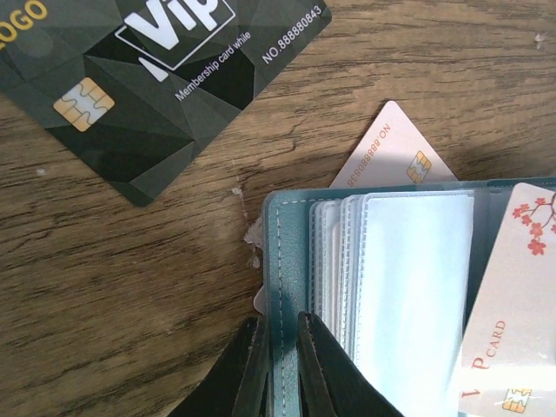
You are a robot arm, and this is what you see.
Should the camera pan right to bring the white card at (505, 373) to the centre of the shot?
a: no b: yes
b
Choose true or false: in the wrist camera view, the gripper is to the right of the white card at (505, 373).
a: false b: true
a
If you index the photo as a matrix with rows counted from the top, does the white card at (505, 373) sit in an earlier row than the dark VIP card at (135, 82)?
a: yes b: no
b
